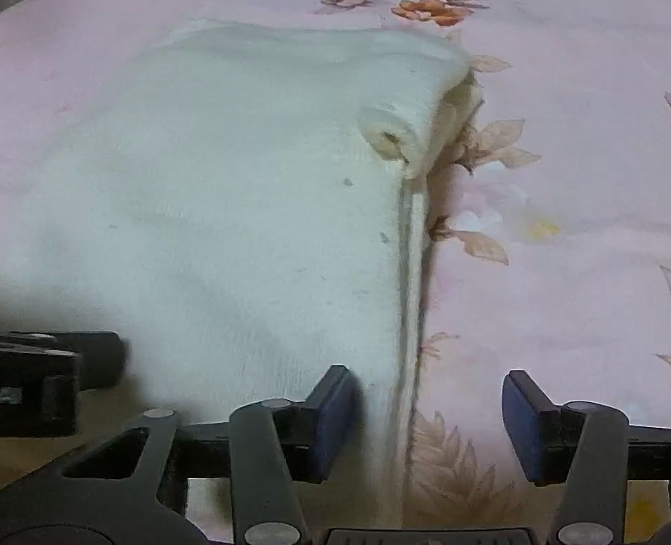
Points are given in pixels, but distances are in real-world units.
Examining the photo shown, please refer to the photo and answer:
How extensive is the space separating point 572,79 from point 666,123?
0.061 m

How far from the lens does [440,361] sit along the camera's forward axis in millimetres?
168

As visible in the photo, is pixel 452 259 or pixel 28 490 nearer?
pixel 28 490

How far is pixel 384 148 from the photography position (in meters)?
0.182

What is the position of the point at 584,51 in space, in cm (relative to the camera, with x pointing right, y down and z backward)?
(15.1, -13.9, -28.5)

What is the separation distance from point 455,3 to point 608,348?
0.290 m

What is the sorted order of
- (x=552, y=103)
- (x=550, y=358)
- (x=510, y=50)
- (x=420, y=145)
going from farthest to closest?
1. (x=510, y=50)
2. (x=552, y=103)
3. (x=420, y=145)
4. (x=550, y=358)

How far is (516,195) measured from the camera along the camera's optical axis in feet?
0.700

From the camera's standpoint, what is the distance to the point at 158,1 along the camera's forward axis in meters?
0.419

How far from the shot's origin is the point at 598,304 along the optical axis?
0.171 m

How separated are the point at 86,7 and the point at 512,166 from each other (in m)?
0.459

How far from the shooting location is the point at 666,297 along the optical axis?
16.7cm

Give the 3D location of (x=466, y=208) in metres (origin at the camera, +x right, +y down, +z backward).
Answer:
(0.054, -0.026, -0.213)

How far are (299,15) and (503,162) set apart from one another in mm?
208

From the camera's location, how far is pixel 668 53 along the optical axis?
10.99 inches

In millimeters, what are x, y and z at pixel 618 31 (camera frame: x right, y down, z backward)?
(191, -168, -303)

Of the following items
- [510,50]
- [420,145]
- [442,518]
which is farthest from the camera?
[510,50]

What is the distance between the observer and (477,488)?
5.48 inches

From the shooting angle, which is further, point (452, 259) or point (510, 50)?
point (510, 50)

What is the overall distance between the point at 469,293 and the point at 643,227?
8.1 centimetres

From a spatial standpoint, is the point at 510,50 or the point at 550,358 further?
the point at 510,50

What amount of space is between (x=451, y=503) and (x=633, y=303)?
97mm

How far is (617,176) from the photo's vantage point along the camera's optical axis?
0.212 metres
